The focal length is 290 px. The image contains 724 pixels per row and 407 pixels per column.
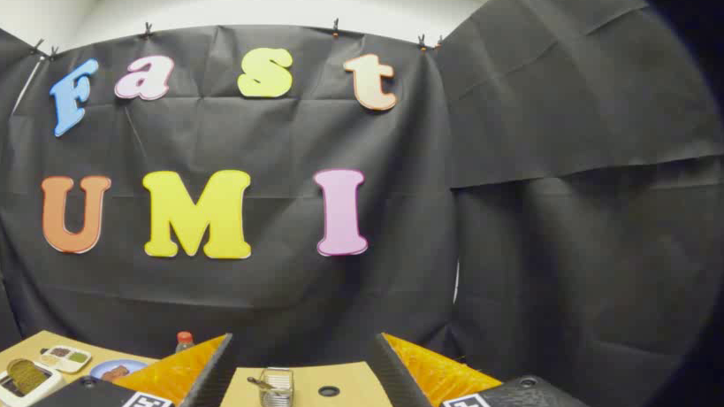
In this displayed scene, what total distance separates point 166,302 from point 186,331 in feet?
0.426

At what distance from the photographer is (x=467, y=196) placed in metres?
0.937

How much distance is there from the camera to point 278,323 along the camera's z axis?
0.805m

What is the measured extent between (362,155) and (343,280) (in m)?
0.471

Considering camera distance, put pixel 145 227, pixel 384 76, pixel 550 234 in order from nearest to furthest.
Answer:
pixel 550 234
pixel 145 227
pixel 384 76

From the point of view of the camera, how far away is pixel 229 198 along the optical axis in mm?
811

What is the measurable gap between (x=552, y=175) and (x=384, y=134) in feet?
1.892

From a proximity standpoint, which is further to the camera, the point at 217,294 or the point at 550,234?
the point at 217,294

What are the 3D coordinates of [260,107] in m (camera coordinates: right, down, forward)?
(-0.331, -0.377, 0.869)

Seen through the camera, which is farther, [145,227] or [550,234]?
[145,227]

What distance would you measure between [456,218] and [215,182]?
0.817 metres

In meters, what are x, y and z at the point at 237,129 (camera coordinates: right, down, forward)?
(-0.396, -0.282, 0.836)

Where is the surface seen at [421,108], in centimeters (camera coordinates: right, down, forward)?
(23.6, -40.9, 101.2)

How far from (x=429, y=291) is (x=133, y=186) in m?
1.076

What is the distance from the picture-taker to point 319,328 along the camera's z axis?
2.783 feet

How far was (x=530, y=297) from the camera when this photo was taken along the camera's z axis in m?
0.642

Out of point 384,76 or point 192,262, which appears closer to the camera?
point 192,262

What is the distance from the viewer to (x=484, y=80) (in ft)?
2.705

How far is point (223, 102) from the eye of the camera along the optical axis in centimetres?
82.8

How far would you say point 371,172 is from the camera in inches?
36.69

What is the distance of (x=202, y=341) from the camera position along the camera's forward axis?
0.709 metres

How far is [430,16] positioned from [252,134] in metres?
1.176

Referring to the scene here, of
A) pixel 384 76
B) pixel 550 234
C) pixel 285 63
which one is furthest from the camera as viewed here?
pixel 384 76
